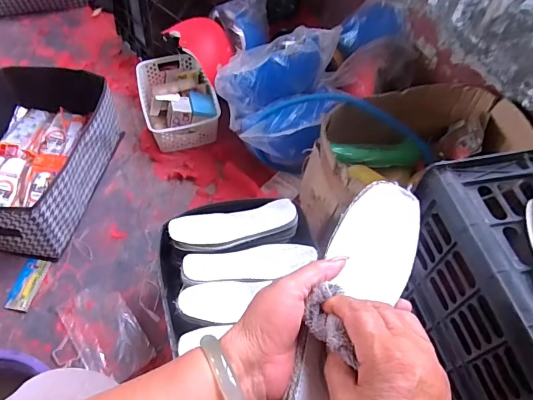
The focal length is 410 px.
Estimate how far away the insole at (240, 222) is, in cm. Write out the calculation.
Endpoints: (170, 239), (298, 217)
Actual size ≈ 23.7 cm
Apparent size = √((298 - 170)² + (239 - 217)²) = 130 px
Distance from the camera = focal length · actual size / apparent size = 410 · 23.7 / 130 = 74.7 cm
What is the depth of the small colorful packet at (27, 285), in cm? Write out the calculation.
Endpoints: (40, 259), (13, 310)
Actual size ≈ 12.6 cm
Apparent size = √((40 - 13)² + (310 - 259)²) = 58 px
Distance from the camera = focal length · actual size / apparent size = 410 · 12.6 / 58 = 89.1 cm
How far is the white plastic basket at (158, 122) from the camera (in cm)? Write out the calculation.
Endpoints: (169, 55), (190, 148)
Actual size ≈ 26.6 cm
Apparent size = √((190 - 169)² + (148 - 55)²) = 95 px
Distance from the camera = focal length · actual size / apparent size = 410 · 26.6 / 95 = 114.8 cm
